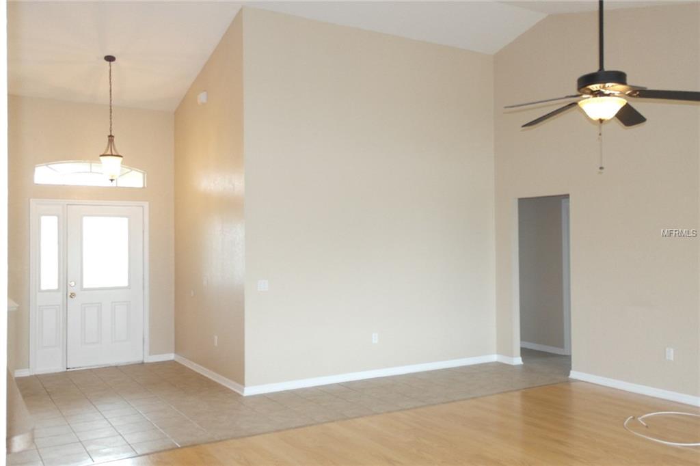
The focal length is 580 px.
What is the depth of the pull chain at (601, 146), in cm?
358.0
